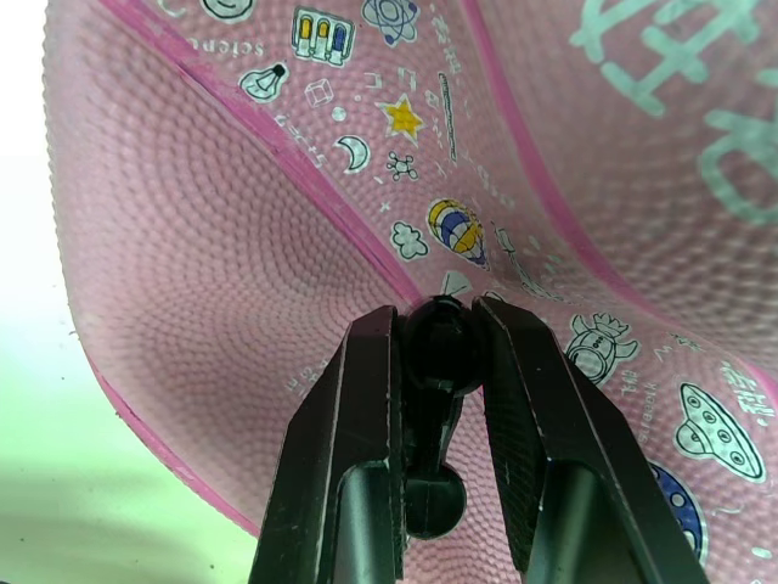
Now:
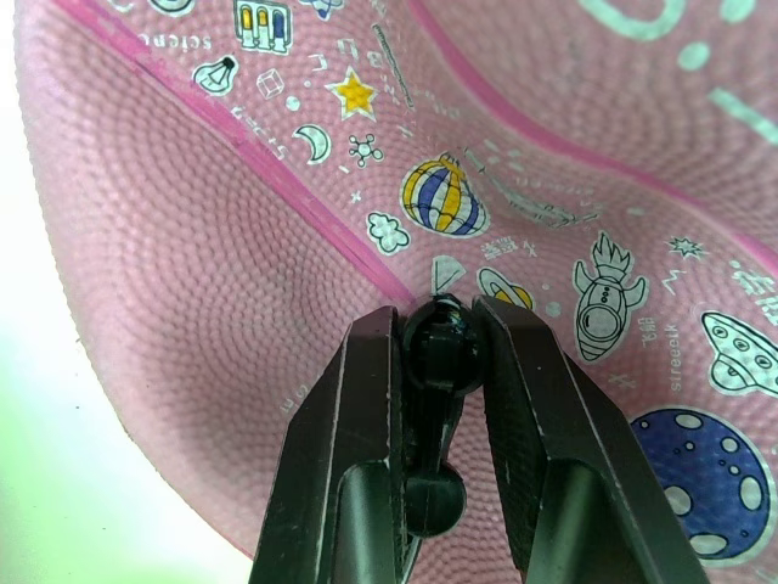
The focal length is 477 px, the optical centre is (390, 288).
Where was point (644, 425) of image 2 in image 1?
hidden
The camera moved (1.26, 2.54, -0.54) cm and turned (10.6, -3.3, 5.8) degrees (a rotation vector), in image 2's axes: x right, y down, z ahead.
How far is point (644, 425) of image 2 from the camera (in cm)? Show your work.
In image 1: hidden, so can't triangulate
Depth by eye ≈ 9.0 cm
